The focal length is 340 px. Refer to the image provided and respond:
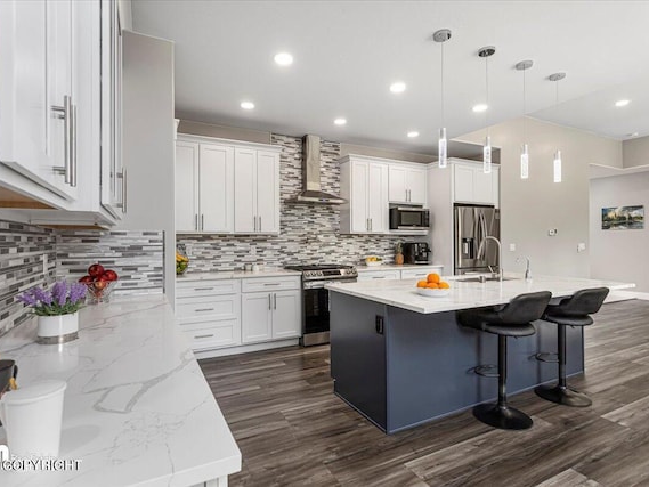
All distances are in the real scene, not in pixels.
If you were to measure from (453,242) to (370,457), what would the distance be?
147 inches

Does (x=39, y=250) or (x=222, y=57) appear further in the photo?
(x=222, y=57)

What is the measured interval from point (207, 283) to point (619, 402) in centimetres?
383

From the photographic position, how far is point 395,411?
2284 millimetres

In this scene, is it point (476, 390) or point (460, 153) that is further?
point (460, 153)

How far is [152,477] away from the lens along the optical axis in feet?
1.91

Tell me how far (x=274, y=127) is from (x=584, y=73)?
10.9ft

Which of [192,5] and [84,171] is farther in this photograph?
[192,5]

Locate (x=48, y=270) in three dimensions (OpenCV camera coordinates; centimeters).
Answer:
(-169, 17, 208)

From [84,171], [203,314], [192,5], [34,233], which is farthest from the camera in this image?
[203,314]

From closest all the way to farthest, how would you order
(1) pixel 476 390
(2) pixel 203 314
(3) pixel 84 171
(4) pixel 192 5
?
1. (3) pixel 84 171
2. (4) pixel 192 5
3. (1) pixel 476 390
4. (2) pixel 203 314

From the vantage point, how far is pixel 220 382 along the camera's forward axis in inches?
123

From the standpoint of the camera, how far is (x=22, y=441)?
23.1 inches

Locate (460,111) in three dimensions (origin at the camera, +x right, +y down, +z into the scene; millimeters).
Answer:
(1613, -1574, 4084)

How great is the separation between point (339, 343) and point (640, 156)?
7.66 m

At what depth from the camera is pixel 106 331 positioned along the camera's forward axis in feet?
5.02

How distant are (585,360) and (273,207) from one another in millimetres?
3892

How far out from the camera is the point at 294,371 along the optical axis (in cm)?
339

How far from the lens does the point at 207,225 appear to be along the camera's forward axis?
4.00m

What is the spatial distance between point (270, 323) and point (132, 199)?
2148 mm

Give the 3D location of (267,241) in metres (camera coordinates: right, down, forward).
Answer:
(-0.77, -0.03, 4.63)

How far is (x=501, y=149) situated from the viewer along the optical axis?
547 centimetres

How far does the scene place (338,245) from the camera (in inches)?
204
